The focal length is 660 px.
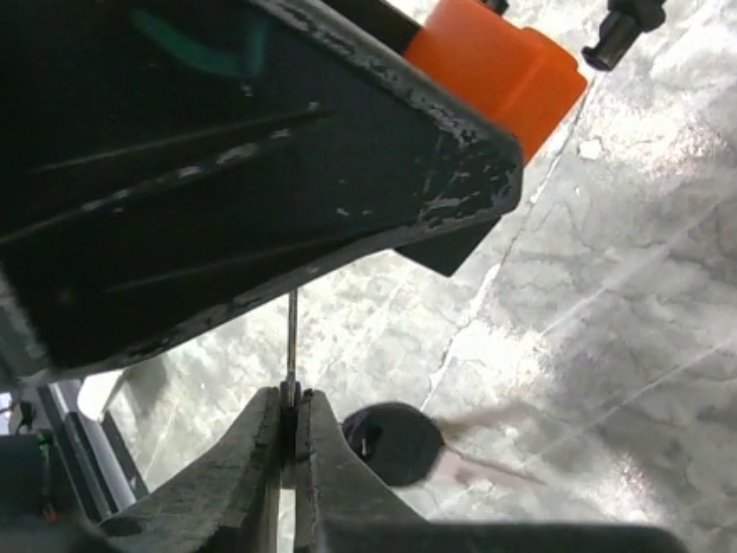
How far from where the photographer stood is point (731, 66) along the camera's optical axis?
0.17m

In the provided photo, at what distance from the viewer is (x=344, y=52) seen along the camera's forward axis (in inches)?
3.46

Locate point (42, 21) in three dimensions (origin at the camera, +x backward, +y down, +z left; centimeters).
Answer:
(-7.6, -3.0, 3.8)

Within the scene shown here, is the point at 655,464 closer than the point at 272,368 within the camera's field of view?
Yes

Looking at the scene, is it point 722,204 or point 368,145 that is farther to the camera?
point 722,204

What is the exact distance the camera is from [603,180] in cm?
18.9

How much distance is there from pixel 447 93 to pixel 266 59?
0.090 ft

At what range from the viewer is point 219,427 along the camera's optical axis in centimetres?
31.2

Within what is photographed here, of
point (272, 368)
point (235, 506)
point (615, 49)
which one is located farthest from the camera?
point (272, 368)

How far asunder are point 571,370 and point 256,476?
0.12 m

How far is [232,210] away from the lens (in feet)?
0.32

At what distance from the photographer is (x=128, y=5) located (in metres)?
0.08

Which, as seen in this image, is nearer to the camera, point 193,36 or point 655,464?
point 193,36

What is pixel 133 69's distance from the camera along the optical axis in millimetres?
82

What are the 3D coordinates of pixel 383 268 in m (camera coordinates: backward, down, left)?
(-0.246, -0.003, -0.005)

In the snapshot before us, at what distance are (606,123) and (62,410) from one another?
1.362 feet

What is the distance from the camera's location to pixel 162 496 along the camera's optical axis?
3.24 inches

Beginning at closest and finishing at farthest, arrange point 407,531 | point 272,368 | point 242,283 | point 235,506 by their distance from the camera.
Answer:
point 407,531, point 235,506, point 242,283, point 272,368

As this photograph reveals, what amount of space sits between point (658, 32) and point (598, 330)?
8.0 centimetres

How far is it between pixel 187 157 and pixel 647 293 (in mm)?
131

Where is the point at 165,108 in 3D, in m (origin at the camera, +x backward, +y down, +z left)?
(-0.086, -0.022, 0.027)

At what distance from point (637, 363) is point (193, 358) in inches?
9.05

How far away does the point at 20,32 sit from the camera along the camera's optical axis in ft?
0.25
